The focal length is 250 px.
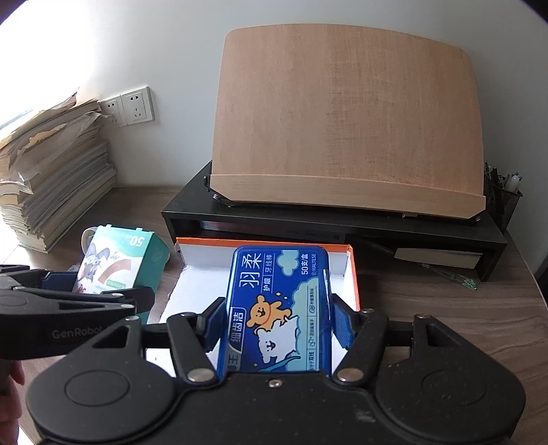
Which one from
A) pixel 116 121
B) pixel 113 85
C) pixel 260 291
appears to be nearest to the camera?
pixel 260 291

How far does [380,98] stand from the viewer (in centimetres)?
27.8

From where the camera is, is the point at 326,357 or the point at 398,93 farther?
the point at 398,93

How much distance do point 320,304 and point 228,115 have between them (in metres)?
0.298

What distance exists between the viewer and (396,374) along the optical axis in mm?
52

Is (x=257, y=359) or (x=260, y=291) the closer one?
(x=257, y=359)

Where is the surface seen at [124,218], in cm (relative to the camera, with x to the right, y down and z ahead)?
(-31.9, -4.5, 47.3)

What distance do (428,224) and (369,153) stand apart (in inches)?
4.61

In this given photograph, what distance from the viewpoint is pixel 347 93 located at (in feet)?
0.937

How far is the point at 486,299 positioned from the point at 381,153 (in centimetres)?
25.7

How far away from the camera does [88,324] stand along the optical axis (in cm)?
8.8

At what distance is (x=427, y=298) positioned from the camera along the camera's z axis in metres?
0.284

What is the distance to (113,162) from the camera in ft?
1.868

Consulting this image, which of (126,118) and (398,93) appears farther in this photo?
(126,118)

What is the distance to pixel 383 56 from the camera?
0.264 meters

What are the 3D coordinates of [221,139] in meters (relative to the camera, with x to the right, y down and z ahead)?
(-0.074, -0.139, 0.327)

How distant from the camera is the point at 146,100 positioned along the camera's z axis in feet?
1.452

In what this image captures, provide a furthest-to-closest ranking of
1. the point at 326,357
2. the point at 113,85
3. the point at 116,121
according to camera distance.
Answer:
1. the point at 116,121
2. the point at 113,85
3. the point at 326,357

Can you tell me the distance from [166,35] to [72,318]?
53.5cm

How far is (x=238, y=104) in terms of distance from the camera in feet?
1.031

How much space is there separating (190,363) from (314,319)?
2.71 inches

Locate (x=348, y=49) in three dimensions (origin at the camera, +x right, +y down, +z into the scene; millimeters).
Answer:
(101, -264, 271)

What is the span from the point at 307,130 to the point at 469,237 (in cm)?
25.3
